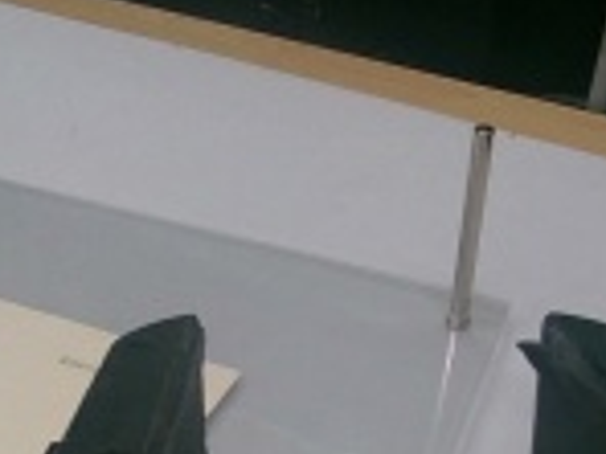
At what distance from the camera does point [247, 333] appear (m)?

About 0.282 meters

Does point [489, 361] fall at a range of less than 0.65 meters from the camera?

Yes

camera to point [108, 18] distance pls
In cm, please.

About 61.5 centimeters

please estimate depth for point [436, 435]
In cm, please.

About 24.7 centimeters

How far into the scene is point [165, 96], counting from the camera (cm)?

About 45.0 centimeters

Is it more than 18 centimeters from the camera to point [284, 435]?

Yes

